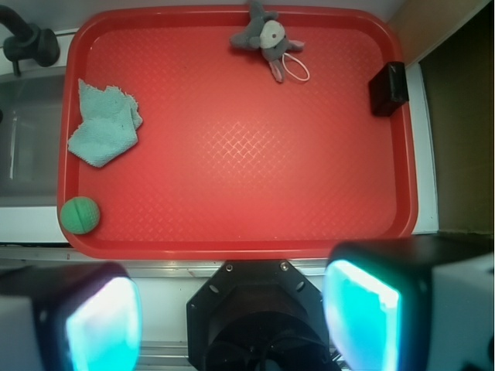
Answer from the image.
### Looking at the black box, how wide is it?
Around 0.043 metres across.

### Length of the straight line joining the counter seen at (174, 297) and the black box seen at (389, 88)?
About 0.331 metres.

### In this picture, how far from the camera is the black box?
Approximately 0.265 metres.

